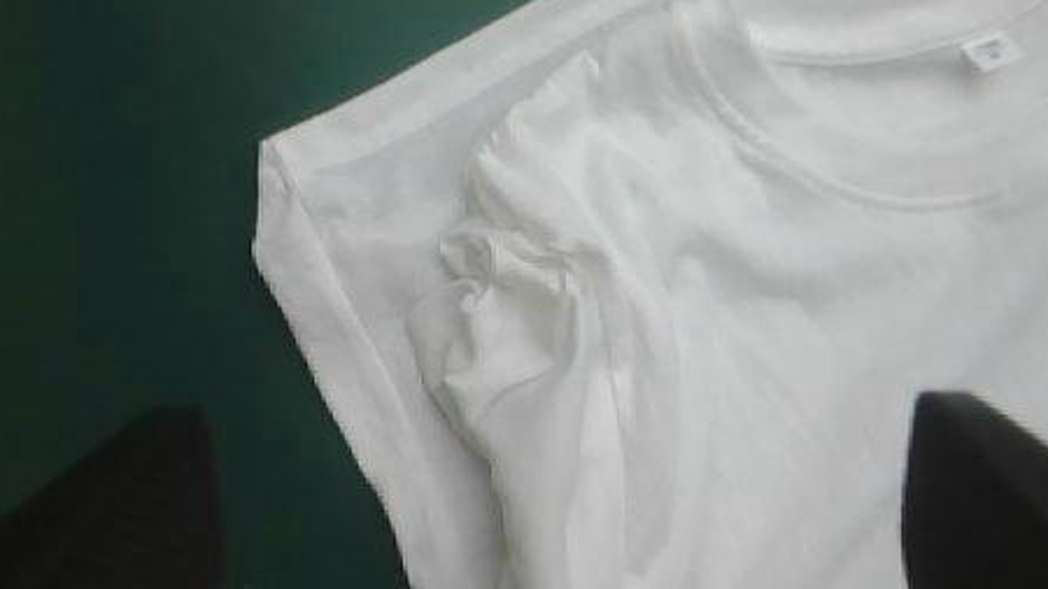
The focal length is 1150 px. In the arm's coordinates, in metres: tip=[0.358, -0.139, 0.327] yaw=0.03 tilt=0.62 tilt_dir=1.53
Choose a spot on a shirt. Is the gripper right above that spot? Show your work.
Shirt: pixel (865, 282)
Where the gripper would land: (523, 483)
Gap right in the image ≈ 0.113 m
Gap up in the image ≈ 0.061 m
Image right, in the arm's axes = (cos(yaw), sin(yaw)) = (cos(0.03), sin(0.03)) = (1.000, 0.030)
Image up, in the arm's axes = (-sin(yaw), cos(yaw)) = (-0.030, 1.000)
Move = gap right * image right + gap up * image up = 0.113 * (1.000, 0.030) + 0.061 * (-0.030, 1.000) = (0.111, 0.064) m
Goal = tip + move = (0.358, -0.139) + (0.111, 0.064) = (0.469, -0.075) m
Distance to move = sqrt(0.111^2 + 0.064^2) = 0.128 m
Lined up (within 0.02 m)? 0.128 >= 0.02, so no
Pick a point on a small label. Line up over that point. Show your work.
Small label: pixel (993, 47)
Where the gripper would land: (523, 483)
Gap right in the image ≈ 0.161 m
Gap up in the image ≈ 0.139 m
Image right, in the arm's axes = (cos(yaw), sin(yaw)) = (cos(0.03), sin(0.03)) = (1.000, 0.030)
Image up, in the arm's axes = (-sin(yaw), cos(yaw)) = (-0.030, 1.000)
Move = gap right * image right + gap up * image up = 0.161 * (1.000, 0.030) + 0.139 * (-0.030, 1.000) = (0.157, 0.144) m
Goal = tip + move = (0.358, -0.139) + (0.157, 0.144) = (0.515, 0.005) m
Distance to move = sqrt(0.157^2 + 0.144^2) = 0.213 m
Already lined up (within 0.02 m)? 0.213 >= 0.02, so no
